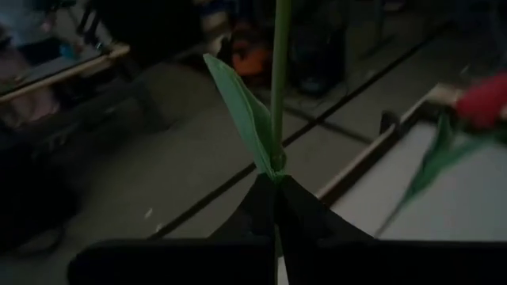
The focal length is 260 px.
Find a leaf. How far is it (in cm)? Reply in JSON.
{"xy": [250, 115], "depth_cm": 10.6}
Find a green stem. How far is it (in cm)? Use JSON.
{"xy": [282, 22], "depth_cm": 9.9}
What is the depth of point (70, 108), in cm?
237.5
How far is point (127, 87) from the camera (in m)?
2.55
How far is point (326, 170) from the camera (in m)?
1.71
